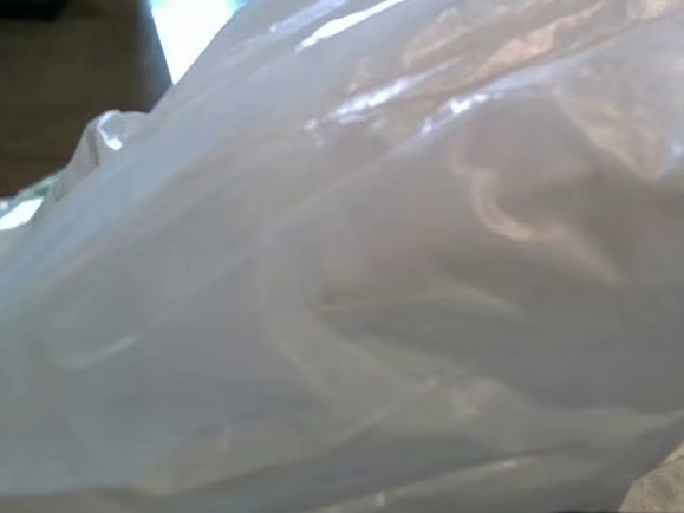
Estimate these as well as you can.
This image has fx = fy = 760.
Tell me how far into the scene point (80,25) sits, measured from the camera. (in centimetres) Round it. 141 cm
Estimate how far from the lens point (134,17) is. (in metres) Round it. 1.41 m
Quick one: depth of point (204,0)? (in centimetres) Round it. 143 cm
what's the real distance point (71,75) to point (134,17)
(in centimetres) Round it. 18 cm
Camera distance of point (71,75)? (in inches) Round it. 51 in
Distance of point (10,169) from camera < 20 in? no
